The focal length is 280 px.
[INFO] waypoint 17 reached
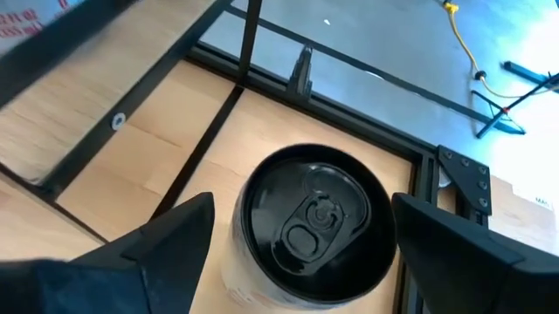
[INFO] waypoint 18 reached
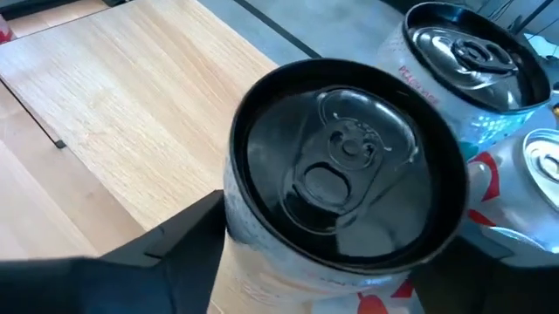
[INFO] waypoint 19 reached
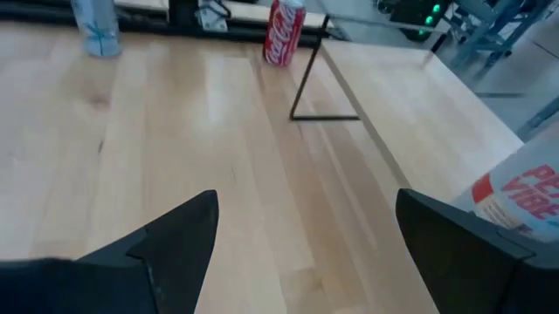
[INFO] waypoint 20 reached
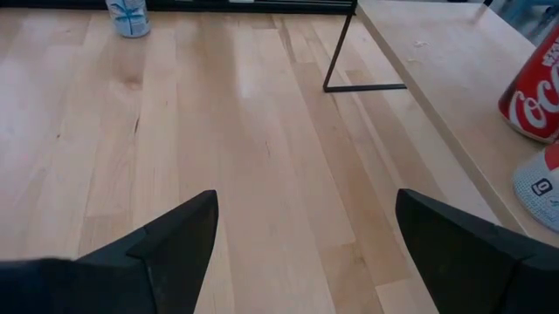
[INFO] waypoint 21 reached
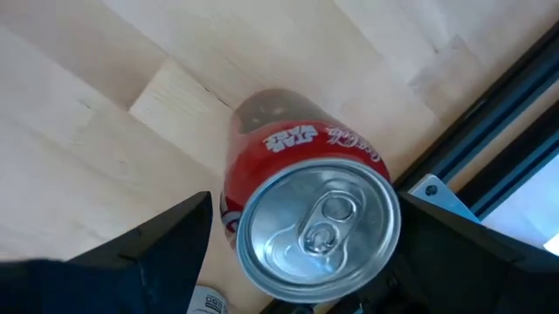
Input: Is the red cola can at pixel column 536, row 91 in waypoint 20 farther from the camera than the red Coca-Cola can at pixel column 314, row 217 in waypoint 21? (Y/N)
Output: Y
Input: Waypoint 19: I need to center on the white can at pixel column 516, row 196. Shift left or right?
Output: right
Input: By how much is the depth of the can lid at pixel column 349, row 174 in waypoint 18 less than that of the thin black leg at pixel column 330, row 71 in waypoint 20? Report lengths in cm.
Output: 35.8 centimetres
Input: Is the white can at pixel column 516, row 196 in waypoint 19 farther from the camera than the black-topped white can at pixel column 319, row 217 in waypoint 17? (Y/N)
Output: Y
